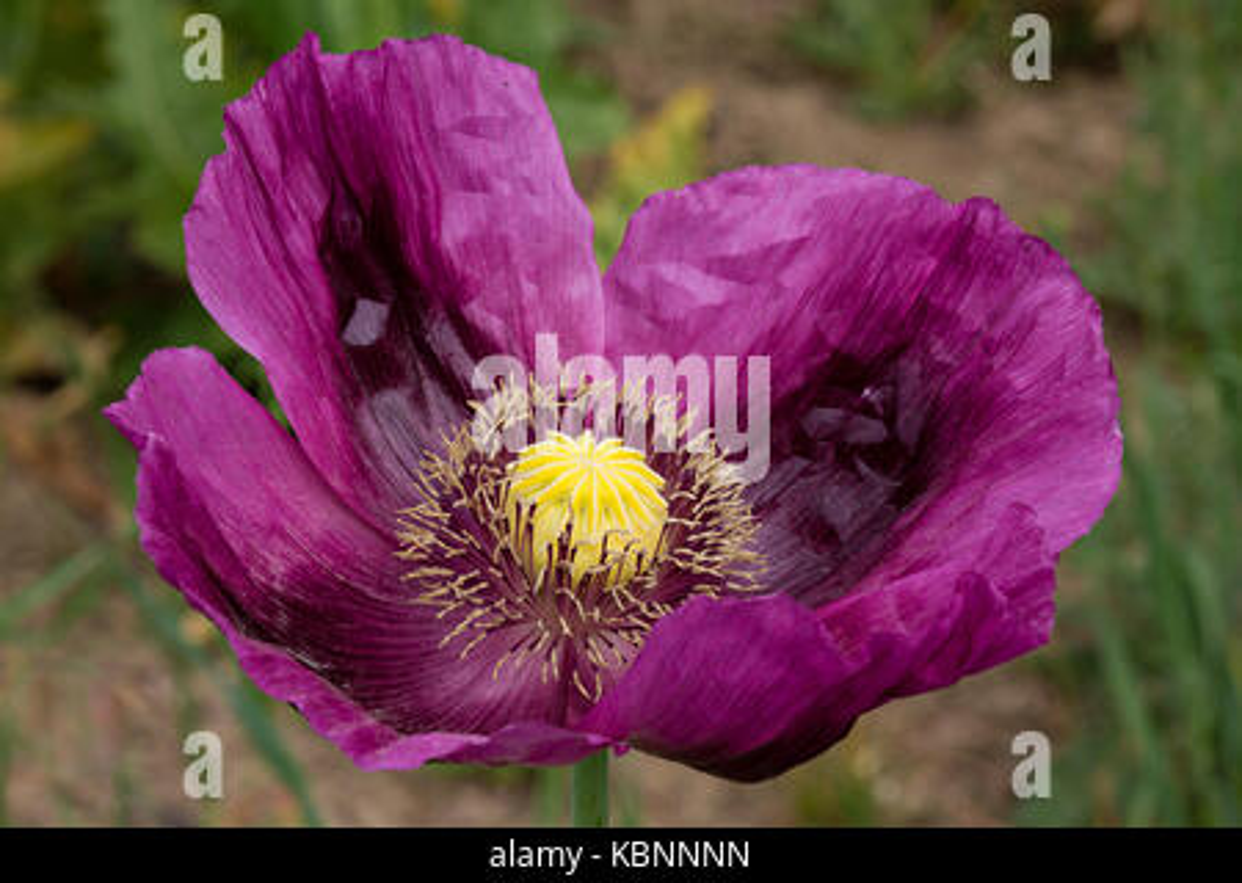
From the crinkled purple petal at pixel (881, 365) to the purple poppy flower at pixel (523, 542) it is 4 cm.
The breadth of the crinkled purple petal at pixel (881, 365) is about 6 cm.
The true length of the purple poppy flower at pixel (523, 542), not its pixel size, is 10 cm.
The photo places the green stem at pixel (589, 793) at a depth of 24 cm.
